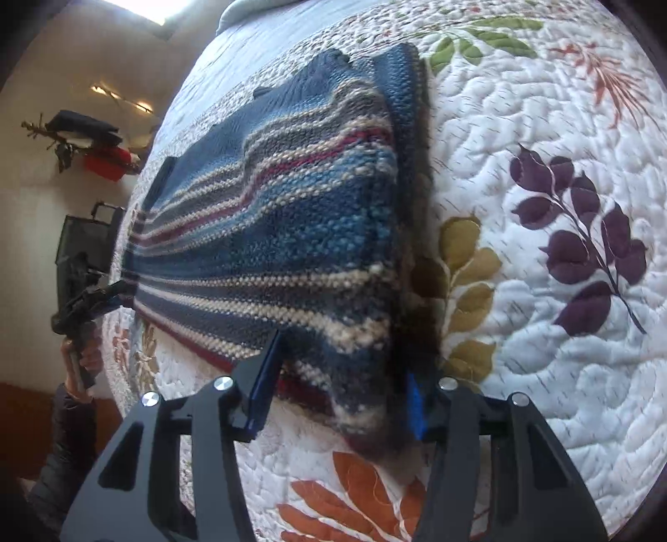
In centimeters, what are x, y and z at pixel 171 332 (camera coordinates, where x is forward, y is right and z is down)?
(23.1, -17.5, 6.2)

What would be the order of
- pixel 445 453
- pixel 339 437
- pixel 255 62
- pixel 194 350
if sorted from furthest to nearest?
pixel 255 62
pixel 194 350
pixel 339 437
pixel 445 453

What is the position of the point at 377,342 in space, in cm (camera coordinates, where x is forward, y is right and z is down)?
(8.7, 1.5, 2.4)

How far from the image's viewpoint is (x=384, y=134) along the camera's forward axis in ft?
0.329

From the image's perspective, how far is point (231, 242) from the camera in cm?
16.3

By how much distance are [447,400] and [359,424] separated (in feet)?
0.122

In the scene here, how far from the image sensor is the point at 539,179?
0.278ft

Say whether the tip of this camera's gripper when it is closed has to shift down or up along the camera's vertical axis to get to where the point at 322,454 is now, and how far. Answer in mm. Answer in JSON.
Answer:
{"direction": "down", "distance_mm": 65}

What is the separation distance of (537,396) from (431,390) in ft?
0.164

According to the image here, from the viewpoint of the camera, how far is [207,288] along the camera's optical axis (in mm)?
182

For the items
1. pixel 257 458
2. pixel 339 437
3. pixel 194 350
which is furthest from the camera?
pixel 194 350

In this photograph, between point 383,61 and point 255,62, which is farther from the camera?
point 255,62

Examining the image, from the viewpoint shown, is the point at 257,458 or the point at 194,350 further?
the point at 194,350

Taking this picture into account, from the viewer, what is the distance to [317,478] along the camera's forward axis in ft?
0.385

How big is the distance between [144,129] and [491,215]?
298.1 cm

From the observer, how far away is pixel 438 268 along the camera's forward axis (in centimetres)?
11.1

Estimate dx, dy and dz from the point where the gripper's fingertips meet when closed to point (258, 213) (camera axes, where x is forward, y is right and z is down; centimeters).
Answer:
(0.9, -4.4, -7.1)

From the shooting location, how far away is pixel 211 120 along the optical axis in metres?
0.403

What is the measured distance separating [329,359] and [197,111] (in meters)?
0.730

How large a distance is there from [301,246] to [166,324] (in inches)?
8.70

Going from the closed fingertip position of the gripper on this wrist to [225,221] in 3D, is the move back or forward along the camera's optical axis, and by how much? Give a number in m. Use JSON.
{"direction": "forward", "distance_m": 0.046}

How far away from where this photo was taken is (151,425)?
5.1cm

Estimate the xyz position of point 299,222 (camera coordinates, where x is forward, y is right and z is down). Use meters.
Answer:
(0.117, -0.016, -0.024)

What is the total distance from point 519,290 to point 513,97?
11.3 centimetres

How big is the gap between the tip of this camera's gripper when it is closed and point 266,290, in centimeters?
4.7

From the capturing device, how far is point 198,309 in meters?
0.189
